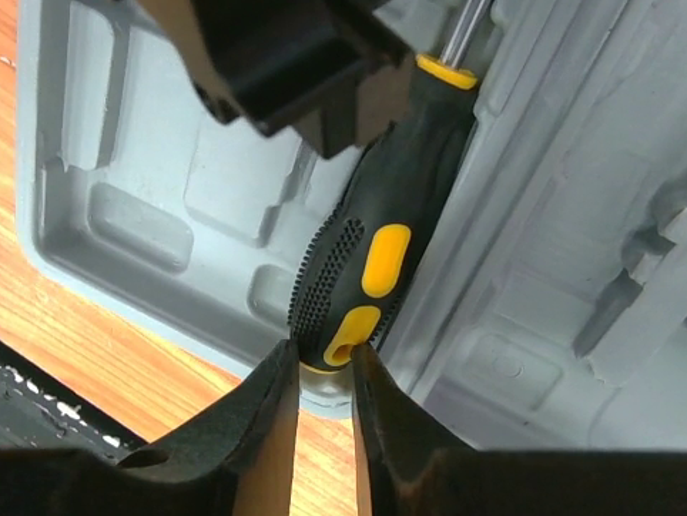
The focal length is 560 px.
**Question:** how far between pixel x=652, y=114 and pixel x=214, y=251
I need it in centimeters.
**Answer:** 12.0cm

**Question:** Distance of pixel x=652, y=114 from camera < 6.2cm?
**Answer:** no

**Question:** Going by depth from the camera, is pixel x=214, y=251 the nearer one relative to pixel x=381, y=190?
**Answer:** no

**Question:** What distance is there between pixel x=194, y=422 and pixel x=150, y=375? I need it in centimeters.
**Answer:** 13.4cm

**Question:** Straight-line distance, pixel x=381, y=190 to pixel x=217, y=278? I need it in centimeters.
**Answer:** 7.0cm

